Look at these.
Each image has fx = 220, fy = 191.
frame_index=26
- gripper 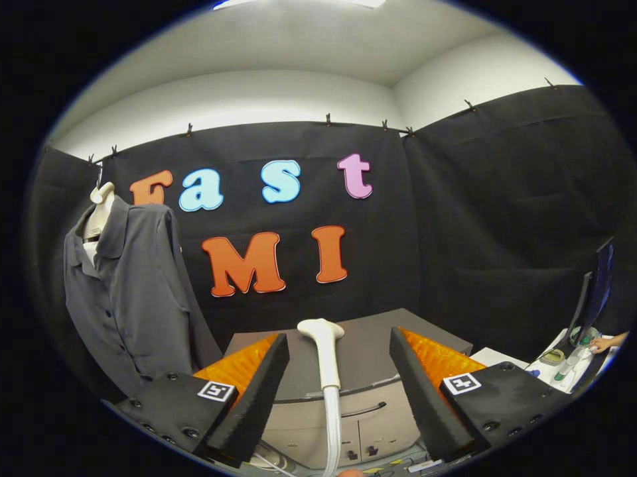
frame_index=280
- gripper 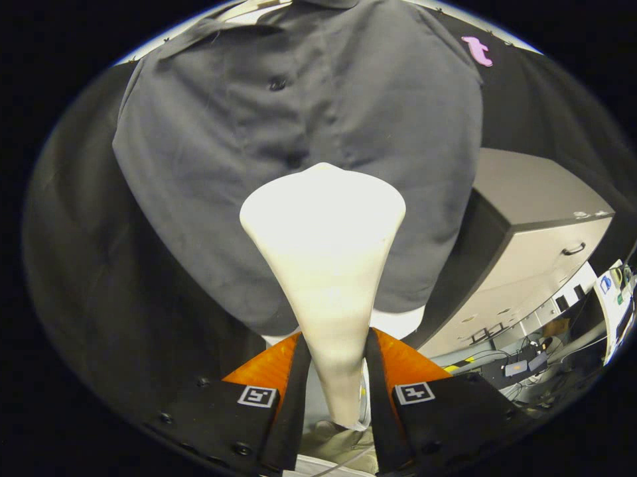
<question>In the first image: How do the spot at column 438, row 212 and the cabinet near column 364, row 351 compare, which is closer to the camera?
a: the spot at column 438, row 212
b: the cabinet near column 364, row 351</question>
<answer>b</answer>
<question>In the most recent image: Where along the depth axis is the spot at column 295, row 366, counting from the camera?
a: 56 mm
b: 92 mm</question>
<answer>b</answer>
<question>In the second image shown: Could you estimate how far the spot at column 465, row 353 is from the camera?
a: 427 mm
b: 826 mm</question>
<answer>b</answer>
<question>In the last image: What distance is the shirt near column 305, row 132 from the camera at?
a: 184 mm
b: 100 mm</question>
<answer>a</answer>
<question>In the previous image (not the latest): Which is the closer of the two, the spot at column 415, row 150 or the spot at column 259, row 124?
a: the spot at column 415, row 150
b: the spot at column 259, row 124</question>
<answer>b</answer>
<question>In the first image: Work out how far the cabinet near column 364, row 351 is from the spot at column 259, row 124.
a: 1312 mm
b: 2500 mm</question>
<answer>a</answer>
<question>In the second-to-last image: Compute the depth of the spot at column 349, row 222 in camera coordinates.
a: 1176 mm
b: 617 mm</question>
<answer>a</answer>
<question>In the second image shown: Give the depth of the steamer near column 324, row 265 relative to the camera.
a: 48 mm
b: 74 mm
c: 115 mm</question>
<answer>c</answer>
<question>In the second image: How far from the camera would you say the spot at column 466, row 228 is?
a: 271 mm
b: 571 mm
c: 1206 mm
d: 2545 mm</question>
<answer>a</answer>
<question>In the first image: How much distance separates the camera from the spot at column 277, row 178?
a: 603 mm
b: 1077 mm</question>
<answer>b</answer>
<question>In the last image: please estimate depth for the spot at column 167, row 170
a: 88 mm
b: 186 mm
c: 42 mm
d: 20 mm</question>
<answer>b</answer>
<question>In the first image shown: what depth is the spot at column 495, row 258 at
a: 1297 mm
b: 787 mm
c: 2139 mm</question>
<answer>b</answer>
